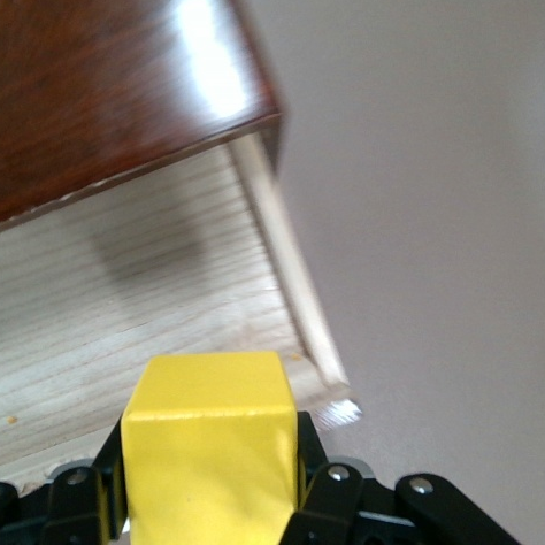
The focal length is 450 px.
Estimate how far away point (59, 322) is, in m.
0.285
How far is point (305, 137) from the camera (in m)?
0.407
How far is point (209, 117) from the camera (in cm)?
19.7
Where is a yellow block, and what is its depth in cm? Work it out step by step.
Pixel: (210, 417)
Opposite edges: (123, 448), (296, 448)
Size in pixels = 296 - 123 = 173 px
Real size: about 4.9 cm
Distance = focal length * real size / size in pixels = 450 * 4.9 / 173 = 12.7 cm
